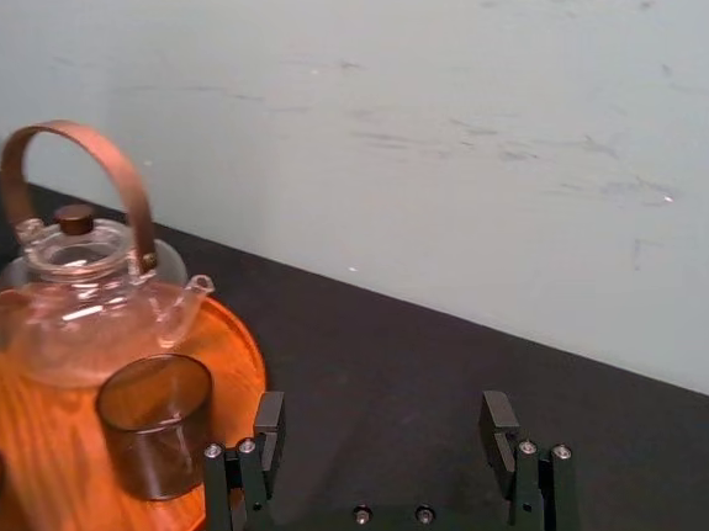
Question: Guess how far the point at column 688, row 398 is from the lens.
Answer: 388mm

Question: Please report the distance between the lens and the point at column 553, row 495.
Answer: 142mm

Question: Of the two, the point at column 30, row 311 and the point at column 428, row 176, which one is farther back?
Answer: The point at column 428, row 176

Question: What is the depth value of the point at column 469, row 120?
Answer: 400mm

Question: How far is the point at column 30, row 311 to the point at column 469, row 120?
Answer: 360mm

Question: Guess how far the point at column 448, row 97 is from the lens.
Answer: 400mm

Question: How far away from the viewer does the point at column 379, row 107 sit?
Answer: 433mm

